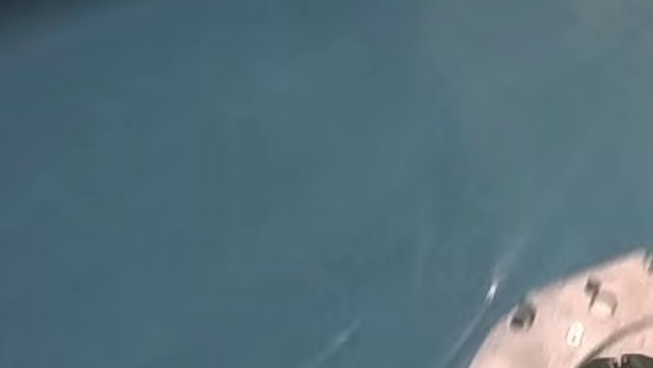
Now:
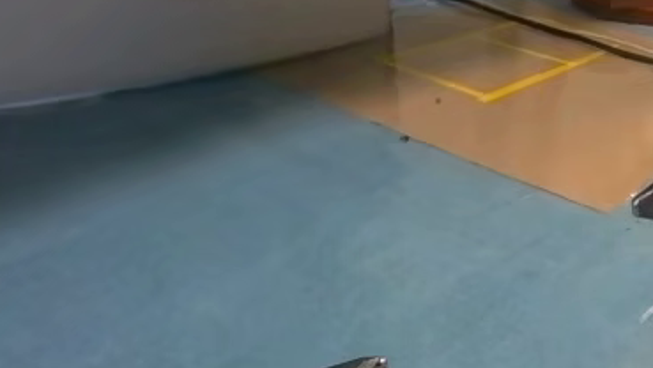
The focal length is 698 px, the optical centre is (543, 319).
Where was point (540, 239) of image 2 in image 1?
[614, 24]
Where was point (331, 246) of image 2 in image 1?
[403, 31]
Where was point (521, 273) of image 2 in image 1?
[601, 55]
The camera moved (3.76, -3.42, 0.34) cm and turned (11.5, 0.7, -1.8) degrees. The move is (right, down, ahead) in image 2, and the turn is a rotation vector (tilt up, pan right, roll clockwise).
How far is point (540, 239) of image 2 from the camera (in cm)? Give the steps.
Match in image 1: (614, 24)
Lens distortion: small
Without the rotation = (614, 24) rotated by (-11.5, -0.7, 1.8) degrees = (608, 180)
Disparity in x = 608 − 540 = 68 px
Pixels from centre = 608 − 543 = 65 px
Depth = (focal length × move right − pixels from centre × move ahead) ÷ disparity = (698 × 3.76 − 65 × 0.34) ÷ 68 = (2624.48 − 22.1) ÷ 68 = 2602.38 ÷ 68 = 38.3 cm
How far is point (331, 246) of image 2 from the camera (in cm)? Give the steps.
Match in image 1: (403, 31)
Lens distortion: small
Without the rotation = (403, 31) rotated by (-11.5, -0.7, 1.8) degrees = (409, 180)
Disparity in x = 409 − 331 = 78 px
Pixels from centre = 409 − 543 = -134 px
Depth = (focal length × move right − pixels from centre × move ahead) ÷ disparity = (698 × 3.76 − (-134) × 0.34) ÷ 78 = (2624.48 − (-45.56)) ÷ 78 = 2670.04 ÷ 78 = 34.2 cm
